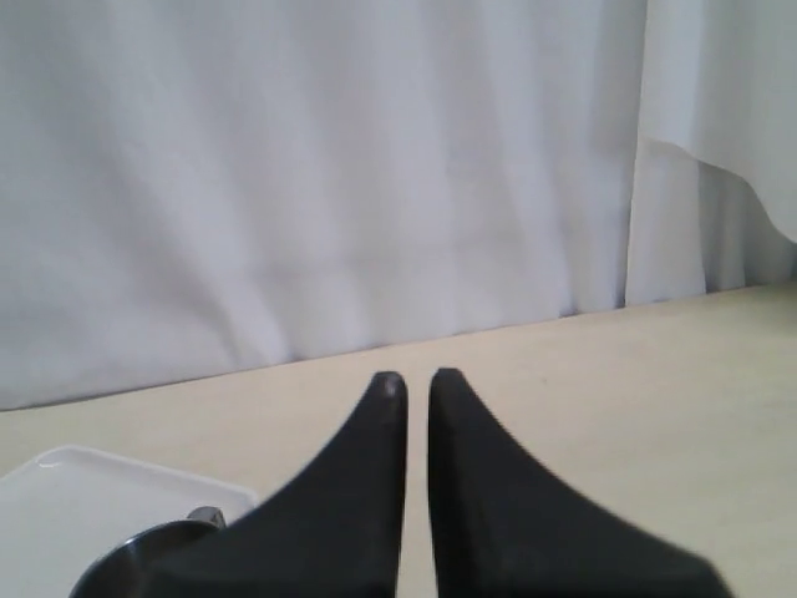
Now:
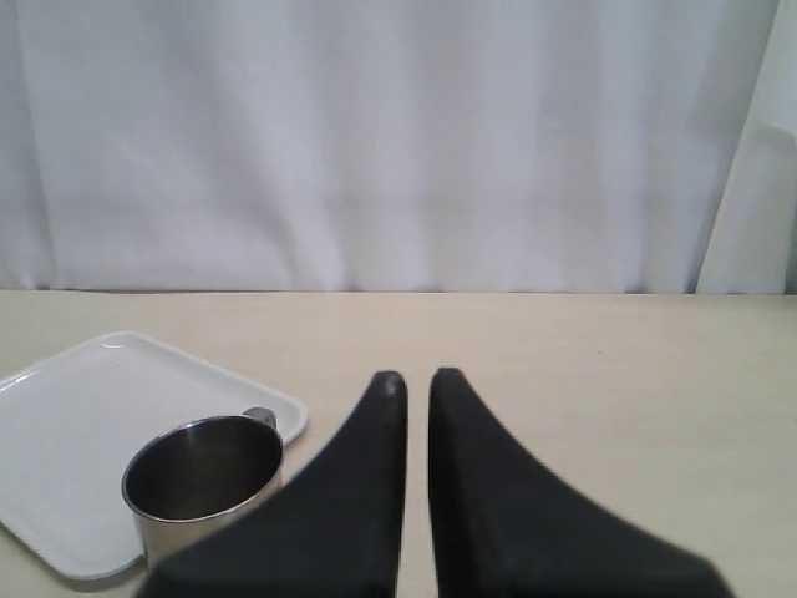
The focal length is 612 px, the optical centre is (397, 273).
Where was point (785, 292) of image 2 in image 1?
[707, 291]
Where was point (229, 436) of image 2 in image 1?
[172, 545]
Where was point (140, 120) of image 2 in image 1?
[51, 227]
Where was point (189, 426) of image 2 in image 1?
[130, 542]
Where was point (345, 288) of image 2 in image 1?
[288, 359]
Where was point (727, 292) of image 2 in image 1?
[655, 299]
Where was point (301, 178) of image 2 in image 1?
[226, 258]
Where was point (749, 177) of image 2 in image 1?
[651, 190]
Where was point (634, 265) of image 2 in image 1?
[564, 289]
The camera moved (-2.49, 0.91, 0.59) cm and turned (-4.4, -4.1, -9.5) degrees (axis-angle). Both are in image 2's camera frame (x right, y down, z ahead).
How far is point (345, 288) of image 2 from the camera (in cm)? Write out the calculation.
In image 1: (288, 359)
Lens distortion: small
Without the rotation = (288, 359) rotated by (4.4, 4.1, 9.5) degrees = (325, 296)
Shift in x = 325 - 345 = -20 px
Pixels from centre = 325 - 397 = -72 px
Depth = (focal length * move right - pixels from centre * move ahead) / shift = (612 * (-2.49) - (-72) * 0.59) / (-20) = (-1523.88 - (-42.48)) / (-20) = -1481.4 / (-20) = 74.1 cm
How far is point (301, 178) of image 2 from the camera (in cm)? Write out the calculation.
In image 1: (226, 258)
Lens distortion: small
Without the rotation = (226, 258) rotated by (4.4, 4.1, 9.5) degrees = (280, 187)
Shift in x = 280 - 301 = -21 px
Pixels from centre = 280 - 397 = -117 px
Depth = (focal length * move right - pixels from centre * move ahead) / shift = (612 * (-2.49) - (-117) * 0.59) / (-21) = (-1523.88 - (-69.03)) / (-21) = -1454.85 / (-21) = 69.3 cm
